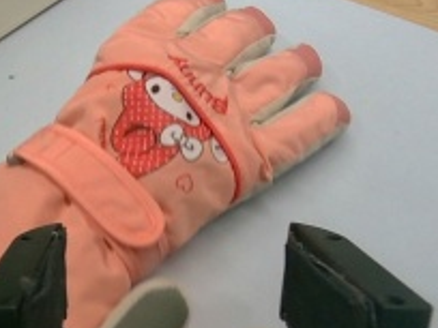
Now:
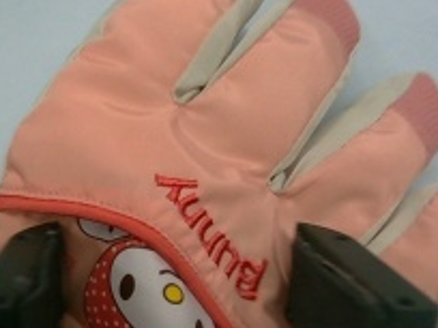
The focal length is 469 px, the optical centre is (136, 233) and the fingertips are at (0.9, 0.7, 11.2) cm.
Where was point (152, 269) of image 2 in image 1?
[168, 86]
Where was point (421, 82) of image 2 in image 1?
[306, 47]
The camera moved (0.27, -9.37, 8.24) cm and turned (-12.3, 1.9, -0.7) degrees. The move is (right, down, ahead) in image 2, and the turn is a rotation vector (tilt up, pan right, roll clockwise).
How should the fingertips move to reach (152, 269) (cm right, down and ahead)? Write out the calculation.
Same point in image 1: (168, 86)
Lens distortion: small
With the camera's turn undone = (168, 86) rotated by (12.3, -1.9, 0.7) degrees = (157, -34)
Shift in y = -34 - 269 = -303 px
Pixels from centre = -34 - 233 = -267 px
Depth = (focal length × move down - pixels from centre × move ahead) / shift = (469 × (-9.37) - (-267) × 8.24) / (-303) = (-4394.53 - (-2200.08)) / (-303) = -2194.45 / (-303) = 7.2 cm
Right of the camera = (x - centre x) × depth / focal length = (152 - 136) × 7.2 / 469 = 0.2 cm
Down from the camera = (y - centre y) × depth / focal length = (269 - 233) × 7.2 / 469 = 0.6 cm
Offset = (right, down, depth) - fingertips = (0.2, 0.6, 7.2) - (0.9, 0.7, 11.2) = (-0.7, -0.1, -4.0) cm
Between the fingers? maybe
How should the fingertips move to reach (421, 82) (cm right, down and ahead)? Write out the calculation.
Same point in image 1: (306, 47)
Lens distortion: small
With the camera's turn undone = (306, 47) rotated by (12.3, -1.9, 0.7) degrees = (311, -77)
Shift in y = -77 - 82 = -159 px
Pixels from centre = -77 - 233 = -310 px
Depth = (focal length × move down - pixels from centre × move ahead) / shift = (469 × (-9.37) - (-310) × 8.24) / (-159) = (-4394.53 - (-2554.4)) / (-159) = -1840.13 / (-159) = 11.6 cm
Right of the camera = (x - centre x) × depth / focal length = (421 - 136) × 11.6 / 469 = 7.0 cm
Down from the camera = (y - centre y) × depth / focal length = (82 - 233) × 11.6 / 469 = -3.7 cm
Offset = (right, down, depth) - fingertips = (7.0, -3.7, 11.6) - (0.9, 0.7, 11.2) = (6.1, -4.4, 0.4) cm
Between the fingers? no
